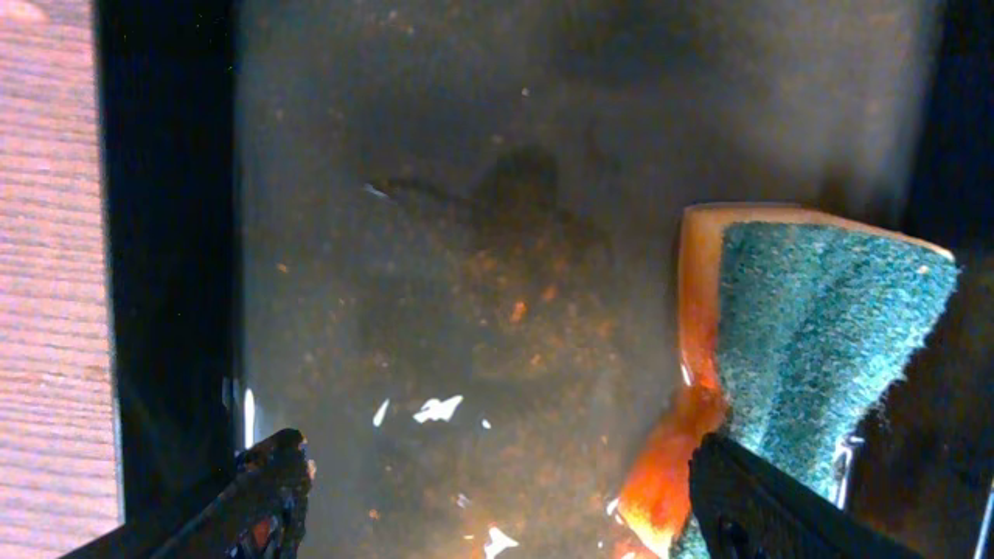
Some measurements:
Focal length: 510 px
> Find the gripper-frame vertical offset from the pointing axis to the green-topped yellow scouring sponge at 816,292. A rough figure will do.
Up: 2 cm
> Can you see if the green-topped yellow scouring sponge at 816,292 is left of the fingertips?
No
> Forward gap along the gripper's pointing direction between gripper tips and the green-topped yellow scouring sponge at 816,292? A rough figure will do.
About 3 cm
